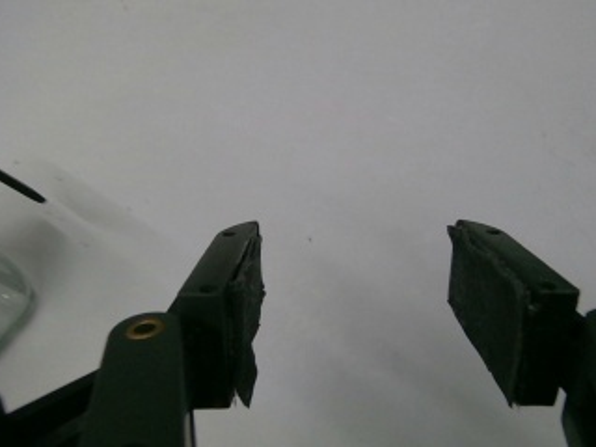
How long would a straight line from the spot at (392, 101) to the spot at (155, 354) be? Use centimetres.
About 20.4 cm, straight-line.
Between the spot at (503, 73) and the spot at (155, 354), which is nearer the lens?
That would be the spot at (155, 354).
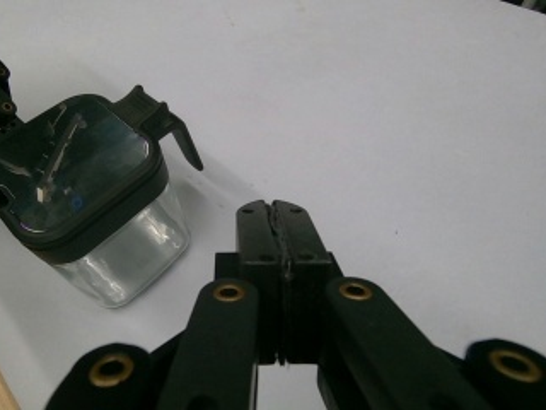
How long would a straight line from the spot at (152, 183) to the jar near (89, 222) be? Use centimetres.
About 3.3 cm, straight-line.
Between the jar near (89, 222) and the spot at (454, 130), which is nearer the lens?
That would be the jar near (89, 222).
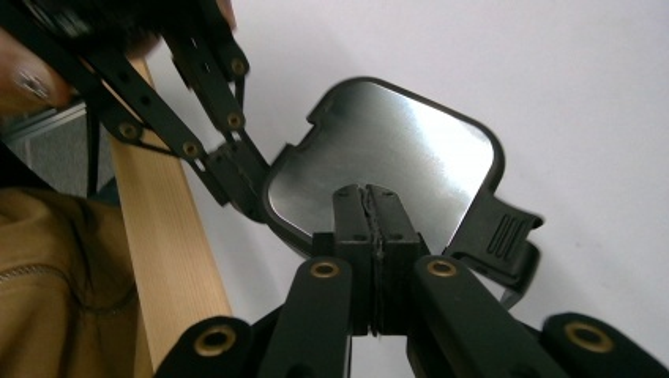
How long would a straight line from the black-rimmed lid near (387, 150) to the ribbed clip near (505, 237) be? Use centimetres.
About 5.0 cm, straight-line.
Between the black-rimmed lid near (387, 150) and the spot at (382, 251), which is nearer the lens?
That would be the spot at (382, 251).
